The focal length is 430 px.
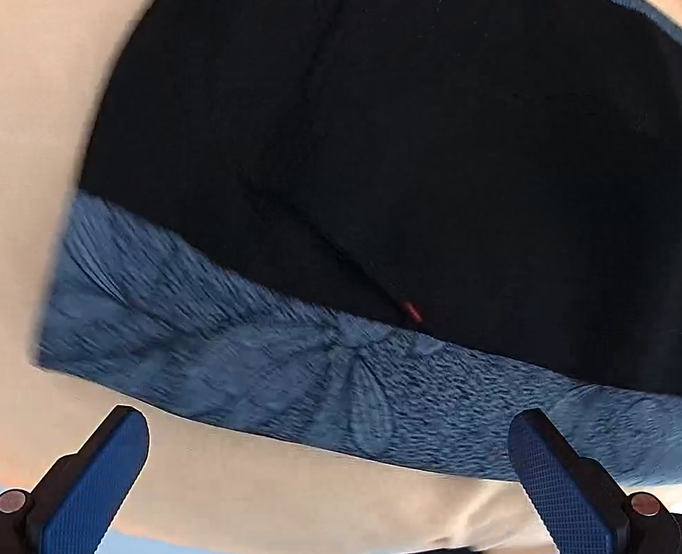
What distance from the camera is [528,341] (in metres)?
0.198

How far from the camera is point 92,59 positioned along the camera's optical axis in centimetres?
16.4

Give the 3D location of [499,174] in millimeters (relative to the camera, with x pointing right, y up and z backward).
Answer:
(78, 50, -200)

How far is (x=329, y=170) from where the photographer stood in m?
0.177

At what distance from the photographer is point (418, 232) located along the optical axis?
18.7 centimetres

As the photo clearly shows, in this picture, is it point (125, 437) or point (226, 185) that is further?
point (226, 185)

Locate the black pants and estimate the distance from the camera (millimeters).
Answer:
(462, 123), 198 millimeters

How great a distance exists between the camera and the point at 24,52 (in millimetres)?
154

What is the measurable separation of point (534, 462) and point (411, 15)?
21.4 centimetres

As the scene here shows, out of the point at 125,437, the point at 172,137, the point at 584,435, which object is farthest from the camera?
the point at 584,435

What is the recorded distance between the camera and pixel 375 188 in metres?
0.183

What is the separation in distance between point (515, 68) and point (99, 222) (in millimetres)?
226

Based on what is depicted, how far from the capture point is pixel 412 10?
0.658ft

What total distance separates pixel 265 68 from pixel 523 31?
16.6cm

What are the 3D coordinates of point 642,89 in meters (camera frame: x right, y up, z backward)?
(0.222, 0.138, -0.240)

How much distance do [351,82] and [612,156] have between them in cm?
16.3

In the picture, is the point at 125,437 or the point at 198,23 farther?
the point at 198,23

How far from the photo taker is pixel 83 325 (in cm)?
15.4
